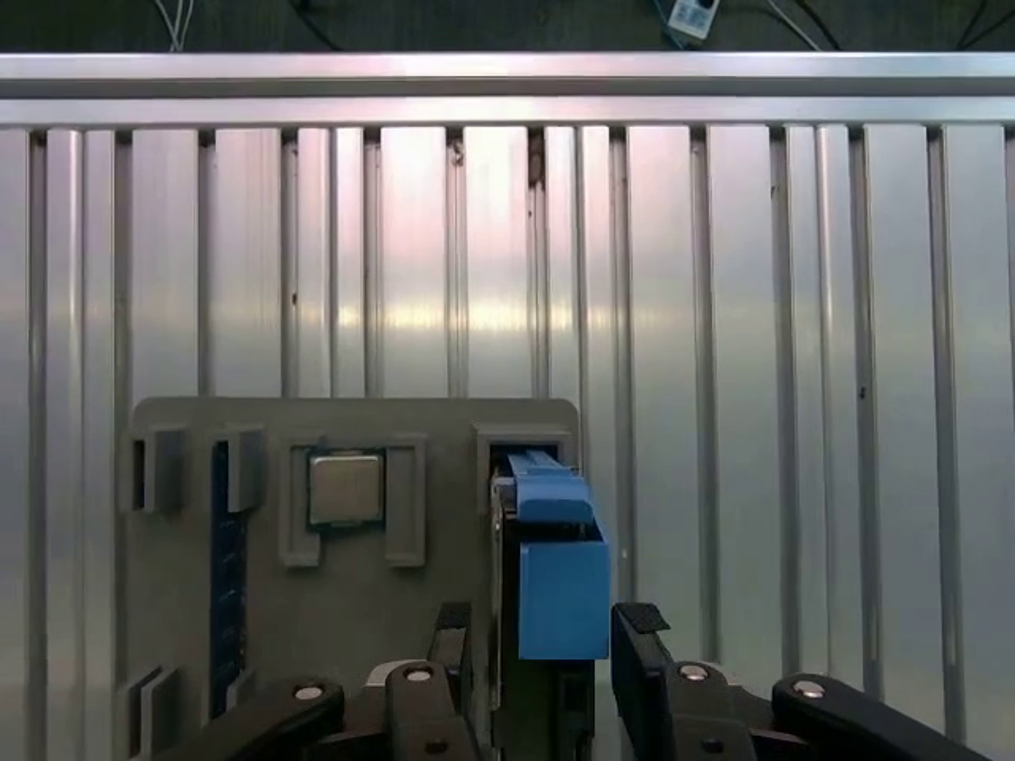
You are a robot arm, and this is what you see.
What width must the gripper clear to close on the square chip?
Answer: 3.2 cm
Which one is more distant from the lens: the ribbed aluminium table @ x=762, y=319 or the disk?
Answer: the ribbed aluminium table
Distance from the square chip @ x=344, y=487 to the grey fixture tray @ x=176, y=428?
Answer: 8.2 cm
